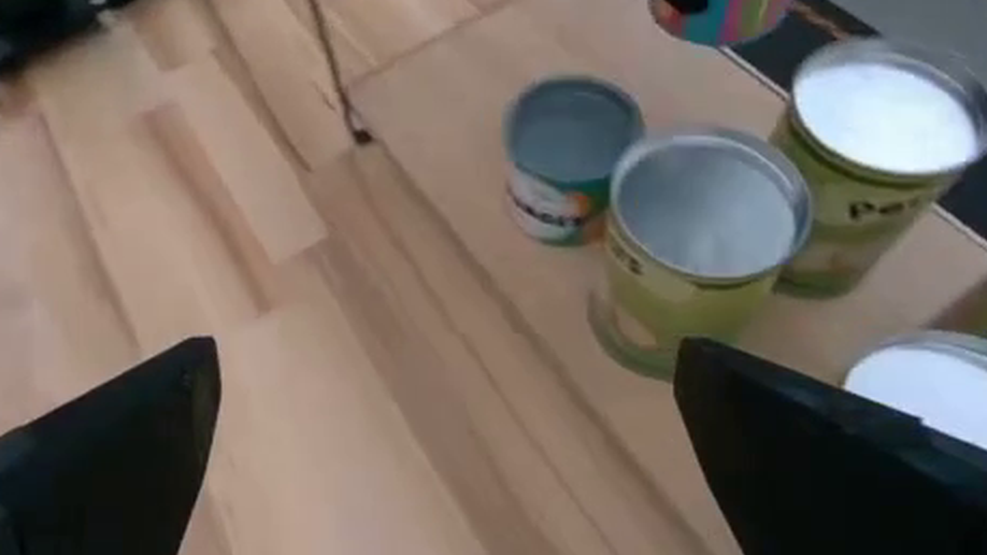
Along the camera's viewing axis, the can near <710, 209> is 25 cm out.
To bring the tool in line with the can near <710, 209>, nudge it right.
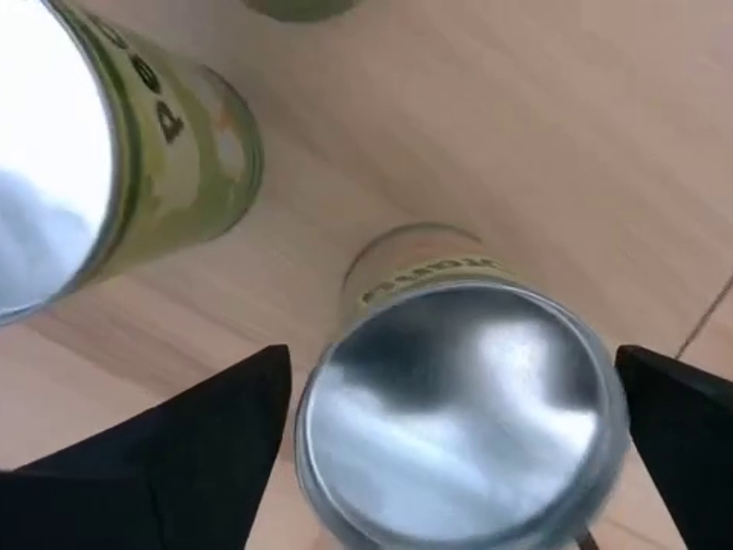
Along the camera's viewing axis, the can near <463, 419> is 10 cm out.
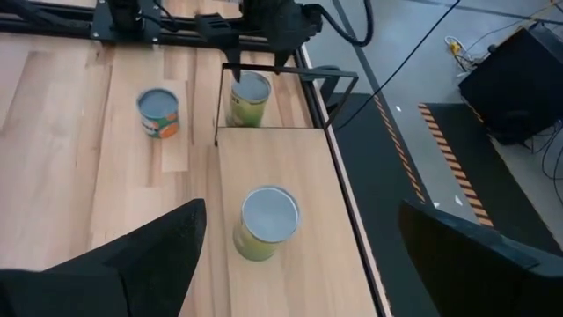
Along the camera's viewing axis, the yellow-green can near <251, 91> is 47 cm out.
